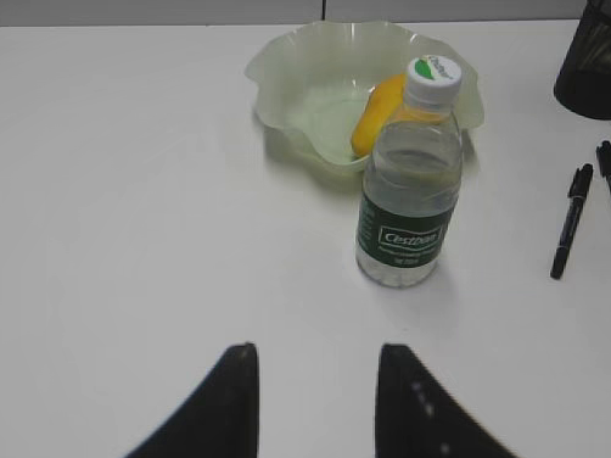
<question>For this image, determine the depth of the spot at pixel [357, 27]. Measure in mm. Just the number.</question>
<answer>604</answer>
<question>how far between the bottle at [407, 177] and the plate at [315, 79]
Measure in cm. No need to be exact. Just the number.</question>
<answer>27</answer>
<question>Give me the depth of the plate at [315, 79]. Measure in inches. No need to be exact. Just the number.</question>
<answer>24</answer>
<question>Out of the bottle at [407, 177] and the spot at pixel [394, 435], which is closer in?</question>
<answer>spot at pixel [394, 435]</answer>
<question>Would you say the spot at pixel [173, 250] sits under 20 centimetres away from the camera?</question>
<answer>No.</answer>
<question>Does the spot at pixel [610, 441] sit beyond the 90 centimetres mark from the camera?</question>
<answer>No.</answer>
